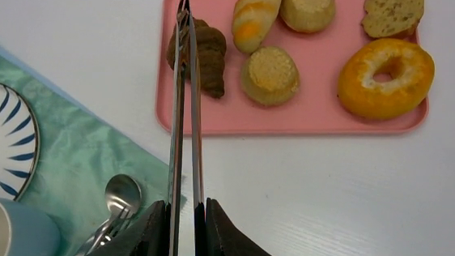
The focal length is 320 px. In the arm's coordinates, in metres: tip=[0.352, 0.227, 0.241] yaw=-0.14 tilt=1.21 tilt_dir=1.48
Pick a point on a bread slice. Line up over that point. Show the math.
Bread slice: pixel (394, 1)
Where the gripper would land: (186, 206)
Gap right in the picture ≈ 0.212 m
Gap up in the picture ≈ 0.260 m
Picture right, in the arm's axes = (cos(yaw), sin(yaw)) = (cos(-0.14), sin(-0.14)) = (0.990, -0.140)
Picture up, in the arm's axes = (-sin(yaw), cos(yaw)) = (0.140, 0.990)
Move = gap right × picture right + gap up × picture up = 0.212 × (0.990, -0.140) + 0.260 × (0.140, 0.990) = (0.246, 0.228) m
New position = tip + move = (0.352, 0.227) + (0.246, 0.228) = (0.598, 0.455) m
Distance to move = √(0.246² + 0.228²) = 0.335 m
Lined up to begin with (within 0.02 m)? 0.335 ≥ 0.02, so no
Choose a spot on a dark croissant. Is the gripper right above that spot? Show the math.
Dark croissant: pixel (208, 53)
Where the gripper would land: (186, 206)
Gap right in the picture ≈ -0.001 m
Gap up in the picture ≈ 0.203 m
Picture right, in the arm's axes = (cos(yaw), sin(yaw)) = (cos(-0.14), sin(-0.14)) = (0.990, -0.140)
Picture up, in the arm's axes = (-sin(yaw), cos(yaw)) = (0.140, 0.990)
Move = gap right × picture right + gap up × picture up = -0.001 × (0.990, -0.140) + 0.203 × (0.140, 0.990) = (0.027, 0.201) m
New position = tip + move = (0.352, 0.227) + (0.027, 0.201) = (0.379, 0.428) m
Distance to move = √(0.027² + 0.201²) = 0.203 m
Lined up (within 0.02 m)? 0.203 ≥ 0.02, so no
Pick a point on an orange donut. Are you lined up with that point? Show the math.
Orange donut: pixel (386, 67)
Where the gripper would land: (186, 206)
Gap right in the picture ≈ 0.194 m
Gap up in the picture ≈ 0.184 m
Picture right, in the arm's axes = (cos(yaw), sin(yaw)) = (cos(-0.14), sin(-0.14)) = (0.990, -0.140)
Picture up, in the arm's axes = (-sin(yaw), cos(yaw)) = (0.140, 0.990)
Move = gap right × picture right + gap up × picture up = 0.194 × (0.990, -0.140) + 0.184 × (0.140, 0.990) = (0.218, 0.155) m
New position = tip + move = (0.352, 0.227) + (0.218, 0.155) = (0.570, 0.382) m
Distance to move = √(0.218² + 0.155²) = 0.267 m
Lined up (within 0.02 m)? 0.267 ≥ 0.02, so no
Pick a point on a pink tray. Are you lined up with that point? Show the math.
Pink tray: pixel (317, 110)
Where the gripper would land: (186, 206)
Gap right in the picture ≈ 0.119 m
Gap up in the picture ≈ 0.146 m
Picture right, in the arm's axes = (cos(yaw), sin(yaw)) = (cos(-0.14), sin(-0.14)) = (0.990, -0.140)
Picture up, in the arm's axes = (-sin(yaw), cos(yaw)) = (0.140, 0.990)
Move = gap right × picture right + gap up × picture up = 0.119 × (0.990, -0.140) + 0.146 × (0.140, 0.990) = (0.138, 0.128) m
New position = tip + move = (0.352, 0.227) + (0.138, 0.128) = (0.490, 0.355) m
Distance to move = √(0.138² + 0.128²) = 0.188 m
Lined up (within 0.02 m)? 0.188 ≥ 0.02, so no
